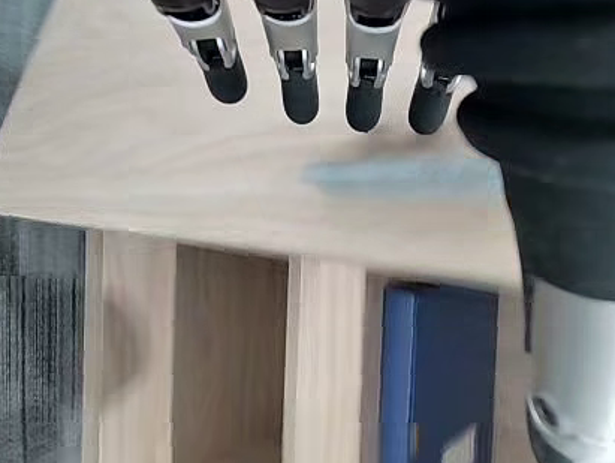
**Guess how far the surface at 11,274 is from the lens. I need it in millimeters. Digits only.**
657

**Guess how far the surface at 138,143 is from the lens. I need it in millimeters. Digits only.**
325

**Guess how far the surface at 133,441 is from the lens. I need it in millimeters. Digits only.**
639

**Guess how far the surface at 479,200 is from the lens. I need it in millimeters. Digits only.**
160

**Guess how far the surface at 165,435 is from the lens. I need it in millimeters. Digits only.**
660

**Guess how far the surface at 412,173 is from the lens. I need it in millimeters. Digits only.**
178

